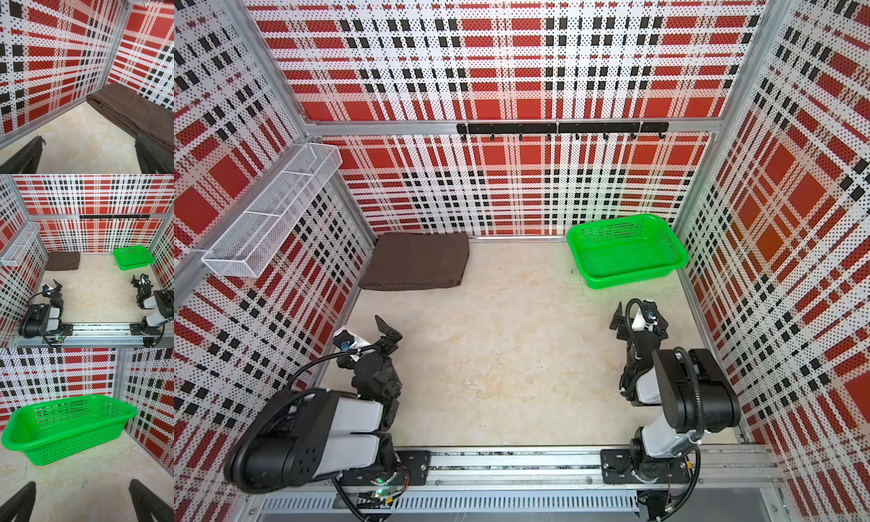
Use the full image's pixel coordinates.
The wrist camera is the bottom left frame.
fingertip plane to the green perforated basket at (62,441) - 0.143 meters
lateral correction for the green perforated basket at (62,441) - left
